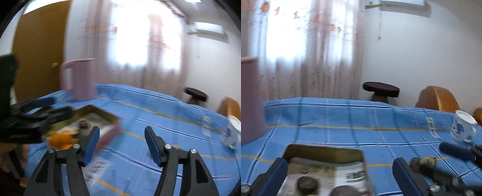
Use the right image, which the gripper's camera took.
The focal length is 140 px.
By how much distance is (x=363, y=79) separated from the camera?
2.707 m

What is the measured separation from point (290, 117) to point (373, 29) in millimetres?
2538

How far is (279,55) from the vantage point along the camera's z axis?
1020 millimetres

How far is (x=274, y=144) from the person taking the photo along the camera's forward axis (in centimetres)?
27.9

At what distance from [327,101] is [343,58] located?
1744 millimetres

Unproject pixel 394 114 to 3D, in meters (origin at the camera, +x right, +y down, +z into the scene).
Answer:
(0.113, 0.054, 0.473)

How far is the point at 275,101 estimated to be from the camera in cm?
41.3

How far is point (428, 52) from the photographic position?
90.51 inches

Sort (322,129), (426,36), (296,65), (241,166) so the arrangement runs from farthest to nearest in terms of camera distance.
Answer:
(426,36) > (296,65) > (322,129) > (241,166)

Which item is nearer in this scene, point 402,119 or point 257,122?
point 257,122

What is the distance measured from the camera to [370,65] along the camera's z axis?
8.646 ft

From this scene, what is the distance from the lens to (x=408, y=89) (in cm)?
254.3

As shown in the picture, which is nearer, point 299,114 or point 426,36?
point 299,114

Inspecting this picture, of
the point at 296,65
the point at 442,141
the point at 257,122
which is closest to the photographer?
the point at 257,122

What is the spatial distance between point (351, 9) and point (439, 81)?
6.329ft

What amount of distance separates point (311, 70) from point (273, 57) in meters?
0.459

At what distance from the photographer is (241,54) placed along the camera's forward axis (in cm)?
64.2

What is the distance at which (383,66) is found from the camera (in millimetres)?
2588

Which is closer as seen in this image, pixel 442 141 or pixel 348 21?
pixel 442 141

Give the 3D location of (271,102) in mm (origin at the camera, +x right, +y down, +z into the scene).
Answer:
(-300, 7, 408)

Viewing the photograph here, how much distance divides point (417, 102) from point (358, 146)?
7.092ft

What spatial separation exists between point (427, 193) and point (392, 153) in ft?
0.913

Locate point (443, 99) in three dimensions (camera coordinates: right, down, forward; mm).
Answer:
(889, -13, 1333)
